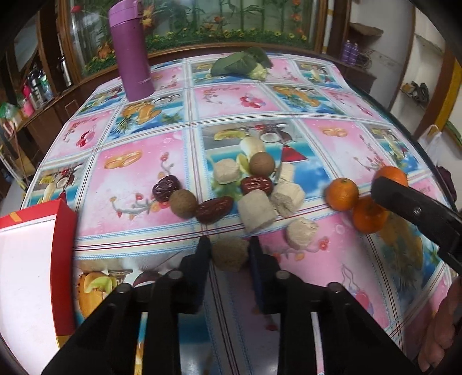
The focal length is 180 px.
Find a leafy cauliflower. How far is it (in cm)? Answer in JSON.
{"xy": [242, 63], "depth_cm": 30.2}
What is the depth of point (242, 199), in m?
0.13
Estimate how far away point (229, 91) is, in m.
0.28
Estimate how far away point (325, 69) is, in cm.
38.5
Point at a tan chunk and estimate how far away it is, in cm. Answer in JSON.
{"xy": [230, 255], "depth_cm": 10.9}
